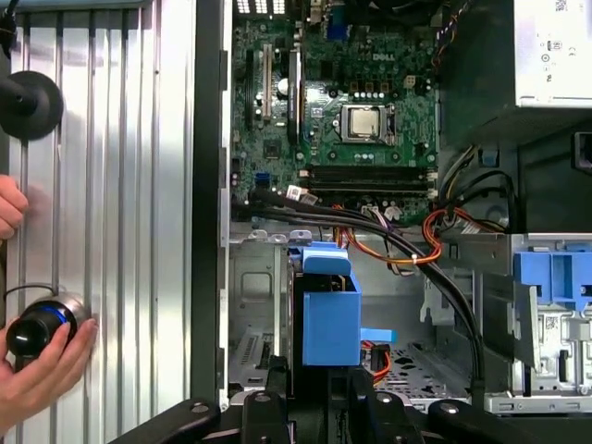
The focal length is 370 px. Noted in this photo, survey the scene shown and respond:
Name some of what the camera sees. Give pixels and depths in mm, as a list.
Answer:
- small black knob [37,326]: 387 mm

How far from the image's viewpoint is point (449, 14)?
0.412 meters

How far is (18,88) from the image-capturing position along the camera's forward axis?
0.403 m

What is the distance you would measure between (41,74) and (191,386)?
0.417 meters

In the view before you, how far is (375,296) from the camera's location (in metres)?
0.446

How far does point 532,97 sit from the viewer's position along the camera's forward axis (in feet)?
0.973

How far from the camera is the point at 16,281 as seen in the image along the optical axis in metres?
0.431

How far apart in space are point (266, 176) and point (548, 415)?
1.111 feet

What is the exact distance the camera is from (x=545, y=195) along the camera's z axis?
39.5cm

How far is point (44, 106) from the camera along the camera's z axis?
0.433m

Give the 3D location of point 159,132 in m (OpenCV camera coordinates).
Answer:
(-0.168, -0.115, 0.447)

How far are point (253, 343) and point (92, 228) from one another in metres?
0.241

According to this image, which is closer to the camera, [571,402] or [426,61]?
[571,402]

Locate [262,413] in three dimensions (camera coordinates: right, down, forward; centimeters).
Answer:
(-0.9, 4.9, 9.5)

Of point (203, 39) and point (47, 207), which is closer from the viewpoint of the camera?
point (203, 39)

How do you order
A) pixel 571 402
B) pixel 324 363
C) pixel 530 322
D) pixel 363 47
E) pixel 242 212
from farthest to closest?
pixel 363 47, pixel 242 212, pixel 571 402, pixel 530 322, pixel 324 363

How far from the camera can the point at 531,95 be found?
29.7cm

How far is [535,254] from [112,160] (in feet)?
1.483
